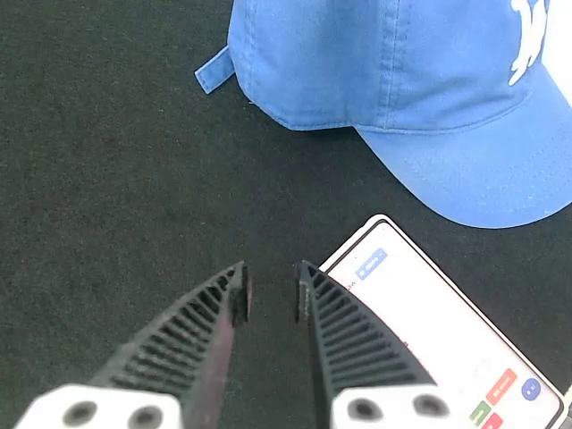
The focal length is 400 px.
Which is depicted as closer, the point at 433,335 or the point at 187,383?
the point at 187,383

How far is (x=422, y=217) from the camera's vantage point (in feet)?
0.84

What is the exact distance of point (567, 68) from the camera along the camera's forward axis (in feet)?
0.88

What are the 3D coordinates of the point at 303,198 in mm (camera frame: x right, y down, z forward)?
(15, -7, 250)

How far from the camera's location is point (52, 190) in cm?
23.7

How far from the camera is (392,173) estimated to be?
0.25 meters

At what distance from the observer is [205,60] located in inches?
10.19

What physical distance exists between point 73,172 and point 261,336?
0.482ft

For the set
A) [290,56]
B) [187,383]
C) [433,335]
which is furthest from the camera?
[433,335]

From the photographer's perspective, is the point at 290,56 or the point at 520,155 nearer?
the point at 290,56

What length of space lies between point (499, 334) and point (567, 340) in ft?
0.16

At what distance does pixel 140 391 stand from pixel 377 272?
18.6cm

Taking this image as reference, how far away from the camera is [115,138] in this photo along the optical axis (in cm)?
24.5

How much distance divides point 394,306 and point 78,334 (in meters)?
0.18

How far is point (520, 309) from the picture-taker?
0.25 metres

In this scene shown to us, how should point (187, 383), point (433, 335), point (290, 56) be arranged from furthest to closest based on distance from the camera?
1. point (433, 335)
2. point (290, 56)
3. point (187, 383)

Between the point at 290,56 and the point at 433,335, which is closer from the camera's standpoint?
the point at 290,56

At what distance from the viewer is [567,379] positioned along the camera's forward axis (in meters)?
0.24

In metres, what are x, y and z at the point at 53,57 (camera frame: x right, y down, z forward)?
(-0.139, -0.094, 0.249)

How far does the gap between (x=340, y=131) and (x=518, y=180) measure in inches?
4.56

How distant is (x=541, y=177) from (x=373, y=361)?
0.23 metres

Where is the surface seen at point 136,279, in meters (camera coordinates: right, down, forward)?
(-0.083, 0.040, 0.234)

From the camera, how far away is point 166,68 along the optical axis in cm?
25.5
